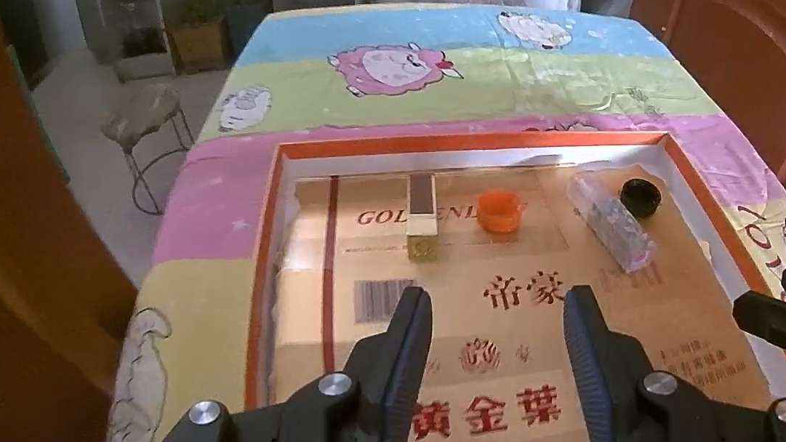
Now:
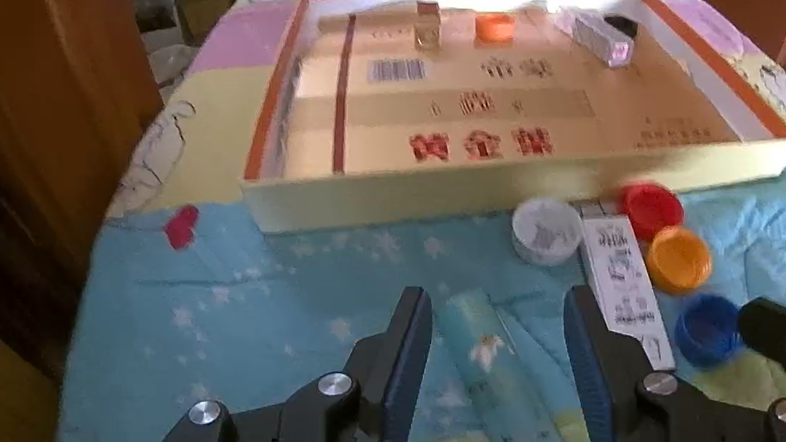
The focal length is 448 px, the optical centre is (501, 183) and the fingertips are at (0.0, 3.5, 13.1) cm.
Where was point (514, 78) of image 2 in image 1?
[520, 308]
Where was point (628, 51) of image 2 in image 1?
[648, 255]
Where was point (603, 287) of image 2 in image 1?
out of view
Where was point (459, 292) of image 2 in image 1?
out of view
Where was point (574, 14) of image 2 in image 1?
[590, 188]
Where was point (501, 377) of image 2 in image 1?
out of view
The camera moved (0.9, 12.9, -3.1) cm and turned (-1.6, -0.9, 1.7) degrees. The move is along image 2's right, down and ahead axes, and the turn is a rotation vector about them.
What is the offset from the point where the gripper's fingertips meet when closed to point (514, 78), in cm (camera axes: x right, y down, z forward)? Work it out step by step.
Match in image 1: (520, 308)
Lens distortion: small
Without the rotation = (520, 308) rotated by (1.6, 0.9, -1.7) degrees = (530, 294)
Shift in y = 294 − 78 = 216 px
Pixels from centre = 294 − 183 = 111 px
Depth = (focal length × move down − pixels from centre × move ahead) ÷ shift = (448 × 12.9 − 111 × (-3.1)) ÷ 216 = (5779.2 − (-344.1)) ÷ 216 = 6123.3 ÷ 216 = 28.3 cm
Right of the camera ≈ 0.8 cm
Down from the camera ≈ -6.8 cm
Offset = (right, down, depth) − fingertips = (0.8, -6.8, 28.3) − (0.0, 3.5, 13.1) = (0.8, -10.3, 15.2) cm
Is that point where the fingertips would close? no
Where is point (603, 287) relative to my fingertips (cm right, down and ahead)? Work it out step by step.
Match in image 1: out of view, so can't triangulate
Depth ≈ 17.3 cm
Right of the camera ≈ 4.1 cm
Down from the camera ≈ 4.2 cm
Offset = (right, down, depth) − fingertips = (4.1, 4.2, 17.3) − (0.0, 3.5, 13.1) = (4.1, 0.7, 4.2) cm
Is that point where the fingertips would close? no
